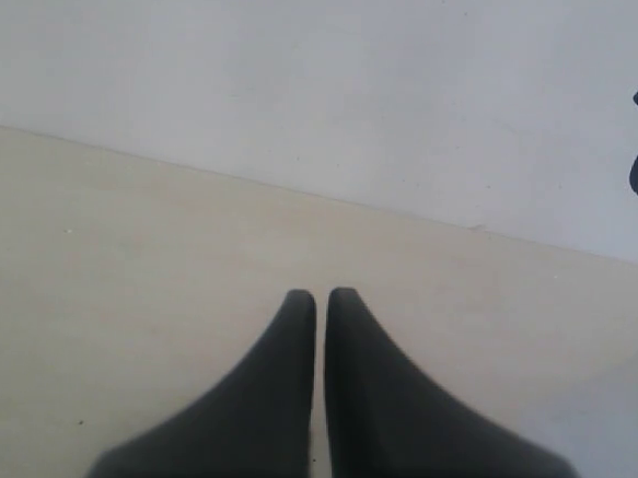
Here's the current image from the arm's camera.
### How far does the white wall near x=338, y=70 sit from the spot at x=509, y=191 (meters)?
0.288 meters.

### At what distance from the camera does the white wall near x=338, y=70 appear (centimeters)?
62.0 centimeters.

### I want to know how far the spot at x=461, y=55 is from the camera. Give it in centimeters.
61.7 centimeters.

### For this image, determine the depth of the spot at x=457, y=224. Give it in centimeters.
74.9 centimeters.

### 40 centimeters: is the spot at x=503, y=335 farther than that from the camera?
Yes.

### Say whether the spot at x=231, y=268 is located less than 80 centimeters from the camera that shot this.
Yes.

